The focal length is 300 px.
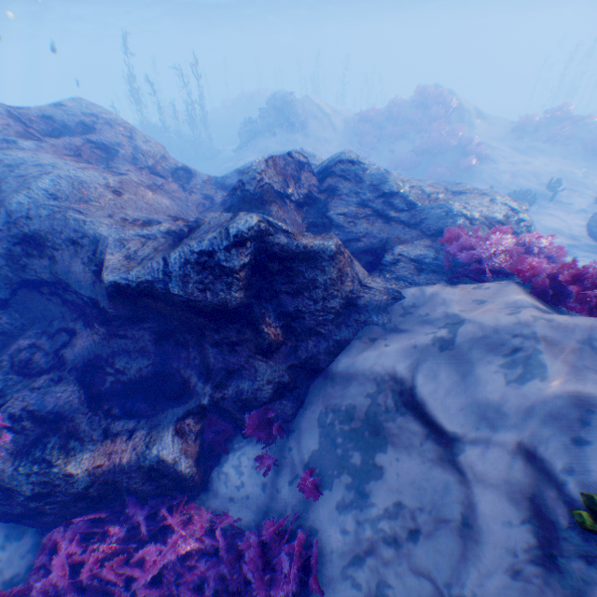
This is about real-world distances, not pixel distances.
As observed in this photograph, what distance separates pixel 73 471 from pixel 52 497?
54cm

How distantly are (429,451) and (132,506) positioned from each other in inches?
165

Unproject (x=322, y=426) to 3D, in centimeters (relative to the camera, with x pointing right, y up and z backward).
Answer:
(37, -198, -460)

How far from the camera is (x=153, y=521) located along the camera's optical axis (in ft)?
15.0

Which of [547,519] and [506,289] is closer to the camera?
[547,519]

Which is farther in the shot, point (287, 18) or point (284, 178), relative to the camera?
point (287, 18)

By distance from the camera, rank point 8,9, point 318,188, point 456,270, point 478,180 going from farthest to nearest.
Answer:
point 8,9 → point 478,180 → point 318,188 → point 456,270

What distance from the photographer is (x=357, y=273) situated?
205 inches

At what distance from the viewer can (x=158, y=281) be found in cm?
422

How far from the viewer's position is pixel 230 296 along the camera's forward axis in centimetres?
418

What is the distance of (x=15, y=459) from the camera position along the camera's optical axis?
12.9 ft

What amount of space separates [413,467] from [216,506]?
3208mm

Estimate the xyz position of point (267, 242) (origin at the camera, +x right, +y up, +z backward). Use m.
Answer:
(-0.46, 0.83, -4.37)

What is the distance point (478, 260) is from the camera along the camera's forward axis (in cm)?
546

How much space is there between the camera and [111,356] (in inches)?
205

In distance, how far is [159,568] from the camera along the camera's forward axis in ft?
12.8

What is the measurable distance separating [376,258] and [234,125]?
1292 inches

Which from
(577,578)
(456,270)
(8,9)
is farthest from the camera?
(8,9)

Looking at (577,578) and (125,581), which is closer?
(577,578)

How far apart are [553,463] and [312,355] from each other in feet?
10.5

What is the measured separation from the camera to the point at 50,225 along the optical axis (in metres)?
4.98

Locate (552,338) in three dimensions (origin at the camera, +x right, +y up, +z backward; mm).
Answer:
(2699, -421, -3170)

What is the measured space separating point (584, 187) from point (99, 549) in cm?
2281
